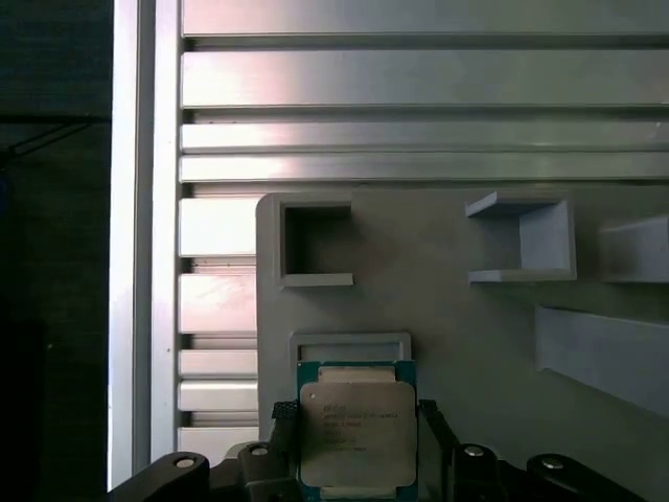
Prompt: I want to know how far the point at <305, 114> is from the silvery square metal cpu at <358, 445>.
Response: about 163 millimeters

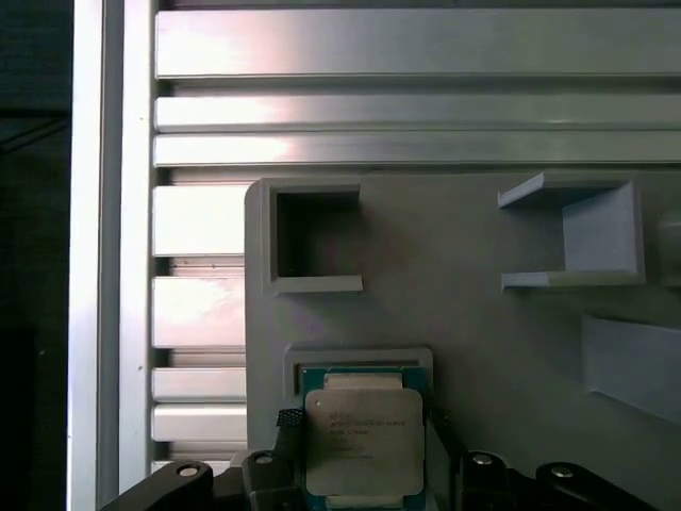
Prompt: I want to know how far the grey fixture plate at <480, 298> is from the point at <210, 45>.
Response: about 162 millimeters

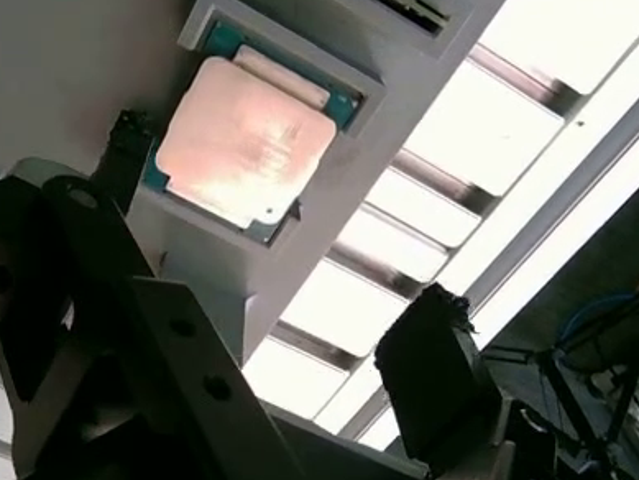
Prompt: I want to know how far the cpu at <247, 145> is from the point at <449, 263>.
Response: about 92 millimeters

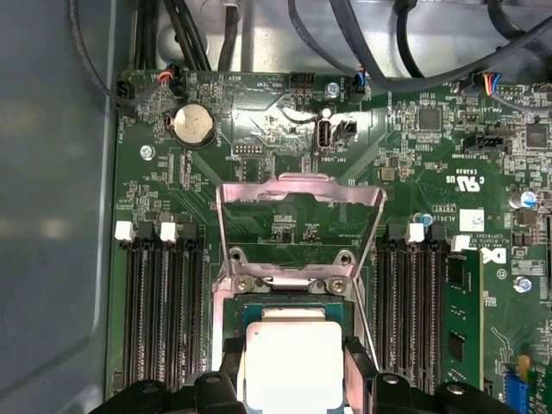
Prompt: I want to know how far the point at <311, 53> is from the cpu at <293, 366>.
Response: about 163 millimeters

